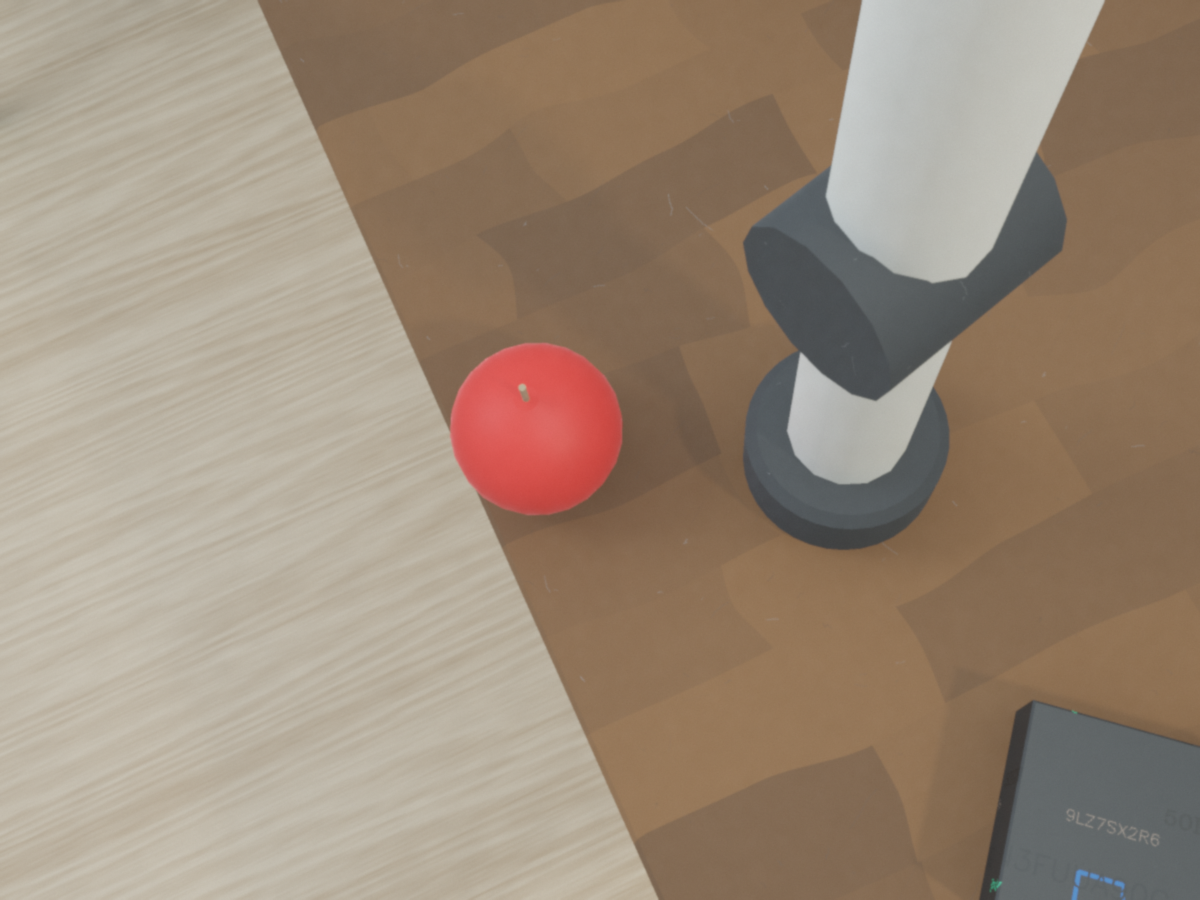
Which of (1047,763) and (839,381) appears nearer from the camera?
(839,381)

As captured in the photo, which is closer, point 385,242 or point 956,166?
point 956,166

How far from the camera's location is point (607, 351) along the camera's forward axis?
50.9cm

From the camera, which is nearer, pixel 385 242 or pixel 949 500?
pixel 949 500

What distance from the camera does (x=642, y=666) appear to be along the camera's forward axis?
464mm

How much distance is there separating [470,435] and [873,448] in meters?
0.14

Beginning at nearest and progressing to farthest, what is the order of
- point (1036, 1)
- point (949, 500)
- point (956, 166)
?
1. point (1036, 1)
2. point (956, 166)
3. point (949, 500)

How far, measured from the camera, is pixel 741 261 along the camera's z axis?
51.8 centimetres

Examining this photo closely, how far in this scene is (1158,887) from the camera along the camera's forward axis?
1.312 feet

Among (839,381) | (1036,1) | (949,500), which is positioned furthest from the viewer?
(949,500)

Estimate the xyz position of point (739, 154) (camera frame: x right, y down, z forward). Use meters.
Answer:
(0.059, -0.125, 0.536)

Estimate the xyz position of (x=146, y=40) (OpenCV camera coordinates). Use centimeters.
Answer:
(-50.7, -45.8, 141.6)

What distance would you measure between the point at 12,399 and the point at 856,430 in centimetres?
110.4

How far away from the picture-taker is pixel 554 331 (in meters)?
0.51

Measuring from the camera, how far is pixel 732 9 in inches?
22.11

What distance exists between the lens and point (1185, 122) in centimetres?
52.4

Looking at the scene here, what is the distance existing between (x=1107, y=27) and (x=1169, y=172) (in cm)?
7.4

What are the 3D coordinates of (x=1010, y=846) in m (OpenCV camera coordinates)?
(0.132, 0.128, 0.407)

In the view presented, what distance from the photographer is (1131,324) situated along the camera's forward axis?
1.625 ft

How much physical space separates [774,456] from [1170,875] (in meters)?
0.18

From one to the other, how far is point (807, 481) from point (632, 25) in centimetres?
23.8

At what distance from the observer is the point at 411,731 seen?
1.13 metres

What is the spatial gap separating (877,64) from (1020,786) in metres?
0.26
